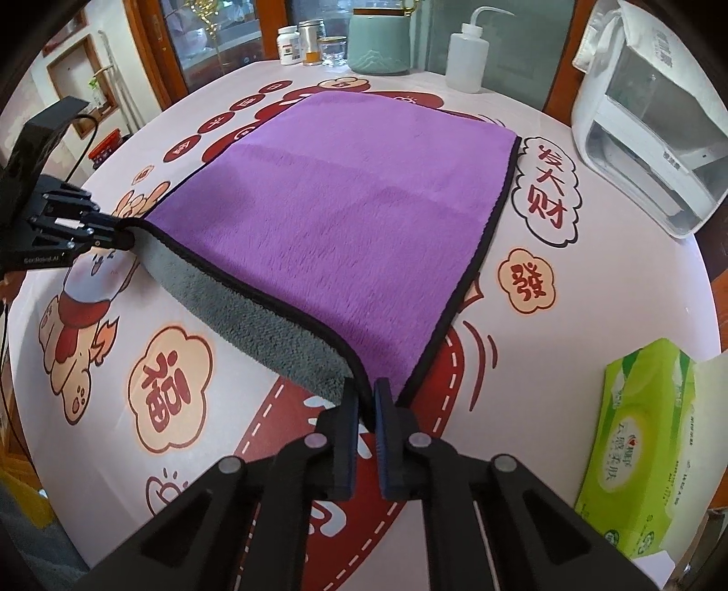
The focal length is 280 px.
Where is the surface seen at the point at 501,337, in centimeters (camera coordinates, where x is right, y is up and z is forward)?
(8.5, -1.6, 16.0)

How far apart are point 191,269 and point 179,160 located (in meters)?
0.23

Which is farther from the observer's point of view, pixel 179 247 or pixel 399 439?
pixel 179 247

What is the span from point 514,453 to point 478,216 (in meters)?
0.17

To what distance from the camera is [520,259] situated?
7.24 inches

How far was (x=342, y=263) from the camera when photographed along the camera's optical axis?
0.18m

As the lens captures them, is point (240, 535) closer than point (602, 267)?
Yes

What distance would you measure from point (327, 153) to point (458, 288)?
17.3 centimetres

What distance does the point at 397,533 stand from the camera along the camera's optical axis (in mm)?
115

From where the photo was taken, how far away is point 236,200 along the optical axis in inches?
8.19

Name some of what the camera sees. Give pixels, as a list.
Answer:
- white appliance (650,113)
- teal canister (377,41)
- green tissue pack (645,449)
- squeeze bottle (466,54)

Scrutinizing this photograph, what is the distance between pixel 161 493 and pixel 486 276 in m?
0.27

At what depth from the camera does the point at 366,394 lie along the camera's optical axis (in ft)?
0.36

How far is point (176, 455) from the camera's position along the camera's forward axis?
0.13 meters

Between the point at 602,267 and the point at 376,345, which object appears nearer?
the point at 376,345

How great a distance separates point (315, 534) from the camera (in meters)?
0.12

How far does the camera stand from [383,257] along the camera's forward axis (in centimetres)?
18.0

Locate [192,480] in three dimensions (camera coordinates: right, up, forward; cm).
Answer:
(-10.7, -10.4, 12.4)
